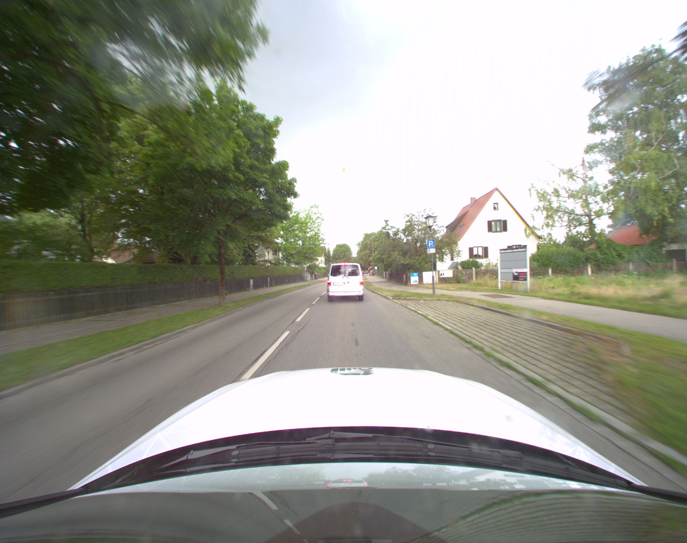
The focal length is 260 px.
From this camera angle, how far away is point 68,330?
7.90 meters

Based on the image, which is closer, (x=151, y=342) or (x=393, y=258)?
(x=151, y=342)

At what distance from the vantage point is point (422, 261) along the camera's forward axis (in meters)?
19.8

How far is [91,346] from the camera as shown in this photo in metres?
5.95

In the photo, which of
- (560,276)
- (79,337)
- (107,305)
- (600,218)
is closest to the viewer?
(79,337)

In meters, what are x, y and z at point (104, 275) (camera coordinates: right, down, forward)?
(-9.56, 0.22, 10.09)

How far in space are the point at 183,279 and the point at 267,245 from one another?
16450 mm

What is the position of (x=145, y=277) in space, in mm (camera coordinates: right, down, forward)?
(-9474, 363, 11998)

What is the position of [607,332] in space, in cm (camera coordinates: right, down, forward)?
(500, 118, 497)

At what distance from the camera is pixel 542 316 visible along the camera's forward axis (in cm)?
667

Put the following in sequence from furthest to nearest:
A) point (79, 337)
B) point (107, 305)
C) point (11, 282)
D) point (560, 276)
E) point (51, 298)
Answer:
1. point (560, 276)
2. point (107, 305)
3. point (51, 298)
4. point (11, 282)
5. point (79, 337)

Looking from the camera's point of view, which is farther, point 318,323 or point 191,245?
point 191,245

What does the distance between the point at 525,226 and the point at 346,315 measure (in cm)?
2638

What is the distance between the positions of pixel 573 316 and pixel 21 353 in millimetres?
12941

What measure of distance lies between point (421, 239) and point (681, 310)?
1365 centimetres

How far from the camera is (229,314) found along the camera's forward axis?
10627mm

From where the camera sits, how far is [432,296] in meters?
12.6

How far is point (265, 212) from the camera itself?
12.0 metres

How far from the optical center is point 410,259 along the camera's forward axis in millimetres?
20817

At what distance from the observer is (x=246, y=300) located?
15322mm

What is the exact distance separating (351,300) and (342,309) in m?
3.09

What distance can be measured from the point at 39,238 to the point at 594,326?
18338mm

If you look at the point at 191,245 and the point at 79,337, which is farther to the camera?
the point at 191,245
